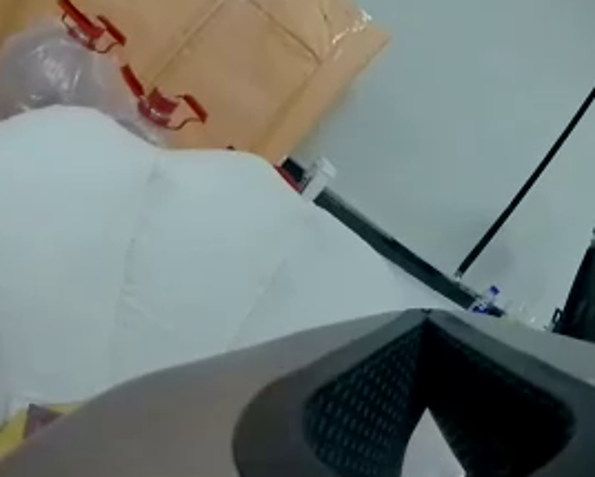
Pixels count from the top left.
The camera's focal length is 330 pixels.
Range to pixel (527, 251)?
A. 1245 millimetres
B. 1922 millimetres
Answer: A
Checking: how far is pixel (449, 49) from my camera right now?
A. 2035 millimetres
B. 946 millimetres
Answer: B
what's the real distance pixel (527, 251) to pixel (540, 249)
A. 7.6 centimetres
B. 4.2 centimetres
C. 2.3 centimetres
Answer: A
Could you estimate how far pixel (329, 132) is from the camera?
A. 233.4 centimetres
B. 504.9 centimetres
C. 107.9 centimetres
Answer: C
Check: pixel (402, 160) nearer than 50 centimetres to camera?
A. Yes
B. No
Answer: B
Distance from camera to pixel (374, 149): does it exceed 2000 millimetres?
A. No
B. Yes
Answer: A
